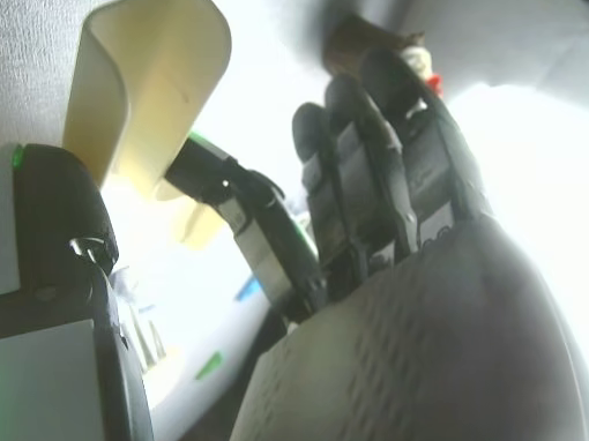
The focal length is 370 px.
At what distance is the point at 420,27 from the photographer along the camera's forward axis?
0.969 ft

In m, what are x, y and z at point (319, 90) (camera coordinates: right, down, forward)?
(0.019, -0.096, 0.278)

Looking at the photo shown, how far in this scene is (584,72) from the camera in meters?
0.226

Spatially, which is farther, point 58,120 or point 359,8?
point 359,8

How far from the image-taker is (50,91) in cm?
13.7

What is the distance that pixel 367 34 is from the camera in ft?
0.781

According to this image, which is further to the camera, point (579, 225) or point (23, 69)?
point (579, 225)

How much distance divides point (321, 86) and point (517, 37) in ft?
0.464

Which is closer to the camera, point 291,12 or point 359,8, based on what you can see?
point 291,12

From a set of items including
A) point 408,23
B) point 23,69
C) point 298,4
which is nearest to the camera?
point 23,69

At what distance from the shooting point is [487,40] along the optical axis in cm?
26.1

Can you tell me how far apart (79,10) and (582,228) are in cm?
33.8

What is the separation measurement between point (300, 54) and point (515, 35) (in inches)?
6.03

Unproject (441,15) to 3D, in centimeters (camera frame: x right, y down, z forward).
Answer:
(11.4, -15.9, 28.1)

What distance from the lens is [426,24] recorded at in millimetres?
291

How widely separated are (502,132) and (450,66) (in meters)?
0.066

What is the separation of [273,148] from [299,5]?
0.341 feet

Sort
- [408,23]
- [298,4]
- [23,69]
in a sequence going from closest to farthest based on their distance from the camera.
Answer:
1. [23,69]
2. [298,4]
3. [408,23]

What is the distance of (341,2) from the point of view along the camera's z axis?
22.8 centimetres

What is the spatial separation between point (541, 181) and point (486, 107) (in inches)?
2.88

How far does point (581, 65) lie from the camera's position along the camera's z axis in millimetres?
226

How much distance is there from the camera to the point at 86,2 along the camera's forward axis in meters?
0.127

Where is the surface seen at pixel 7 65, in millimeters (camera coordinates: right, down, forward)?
(-87, -47, 122)
